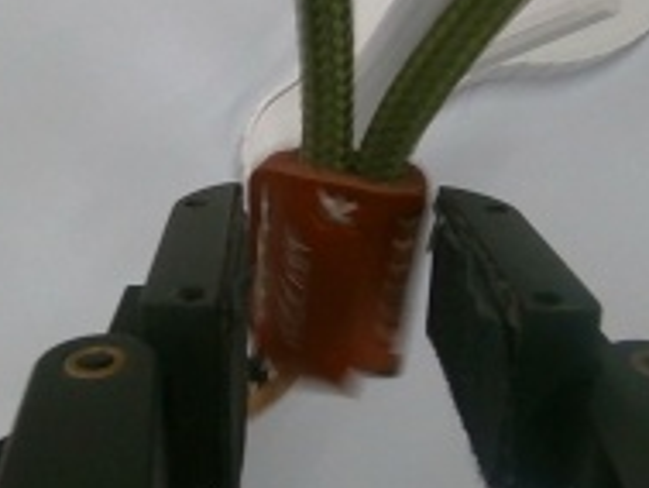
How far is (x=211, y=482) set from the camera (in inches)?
3.28

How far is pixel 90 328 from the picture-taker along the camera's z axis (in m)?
0.24

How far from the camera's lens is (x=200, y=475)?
83 mm

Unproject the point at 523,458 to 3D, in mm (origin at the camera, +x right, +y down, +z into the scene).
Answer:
(22, 24, 83)

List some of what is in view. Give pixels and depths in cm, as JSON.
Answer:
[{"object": "small brown tag", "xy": [338, 262], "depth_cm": 10.6}]

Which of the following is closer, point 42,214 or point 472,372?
point 472,372

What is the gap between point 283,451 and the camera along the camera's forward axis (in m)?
0.25

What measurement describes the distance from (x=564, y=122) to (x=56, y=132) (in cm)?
18.9

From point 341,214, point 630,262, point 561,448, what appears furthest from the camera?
point 630,262

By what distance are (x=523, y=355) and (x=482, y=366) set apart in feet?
0.03

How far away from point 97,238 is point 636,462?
0.21 meters

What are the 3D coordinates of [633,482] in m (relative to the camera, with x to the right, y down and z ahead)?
(0.027, 0.021, 0.065)

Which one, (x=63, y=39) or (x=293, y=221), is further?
(x=63, y=39)

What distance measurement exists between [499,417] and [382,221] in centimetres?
3.3

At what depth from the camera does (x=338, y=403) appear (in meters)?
0.26

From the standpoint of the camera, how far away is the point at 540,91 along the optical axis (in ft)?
0.96

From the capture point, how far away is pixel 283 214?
10.5 centimetres

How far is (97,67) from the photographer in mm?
257
